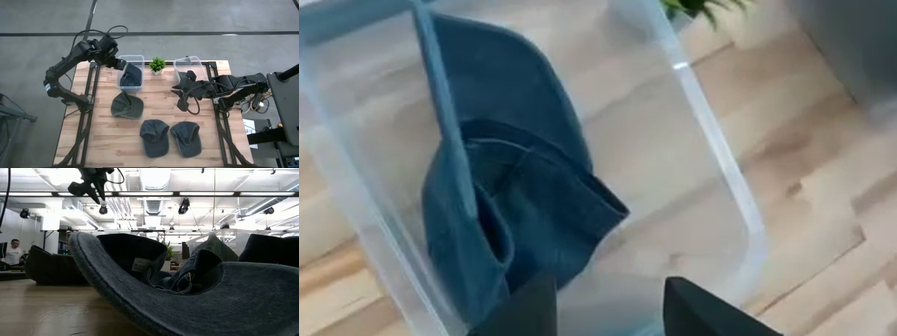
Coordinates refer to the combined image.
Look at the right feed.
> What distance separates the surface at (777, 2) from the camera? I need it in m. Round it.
roughly 0.49m
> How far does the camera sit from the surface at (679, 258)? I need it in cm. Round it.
roughly 42cm
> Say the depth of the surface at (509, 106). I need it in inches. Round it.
roughly 14in
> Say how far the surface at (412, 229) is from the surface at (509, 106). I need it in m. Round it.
roughly 0.12m
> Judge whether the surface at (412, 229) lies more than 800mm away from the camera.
nope
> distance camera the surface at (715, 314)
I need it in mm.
roughly 83mm
